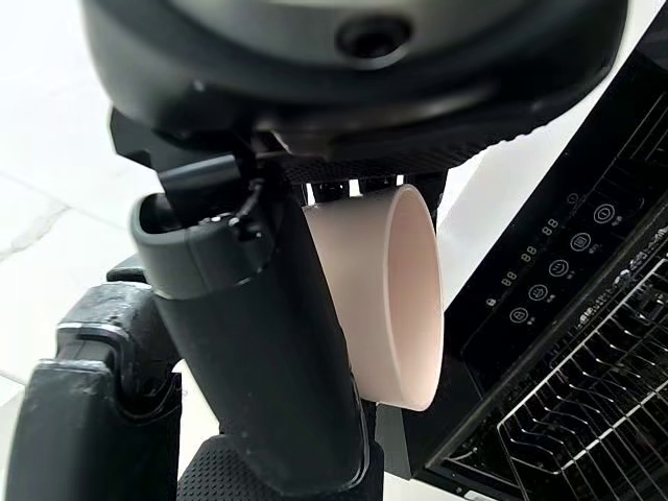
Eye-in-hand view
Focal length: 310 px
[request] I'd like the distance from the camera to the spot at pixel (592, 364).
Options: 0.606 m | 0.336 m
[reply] 0.336 m
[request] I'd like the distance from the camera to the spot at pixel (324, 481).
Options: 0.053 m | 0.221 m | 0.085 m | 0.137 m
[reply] 0.085 m
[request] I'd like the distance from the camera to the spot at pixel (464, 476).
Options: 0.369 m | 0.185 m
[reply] 0.369 m
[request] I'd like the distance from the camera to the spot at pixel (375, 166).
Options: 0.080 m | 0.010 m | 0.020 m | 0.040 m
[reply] 0.080 m
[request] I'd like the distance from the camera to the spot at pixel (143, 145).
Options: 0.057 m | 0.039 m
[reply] 0.057 m
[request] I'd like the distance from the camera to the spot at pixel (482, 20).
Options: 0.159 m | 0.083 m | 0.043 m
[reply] 0.043 m
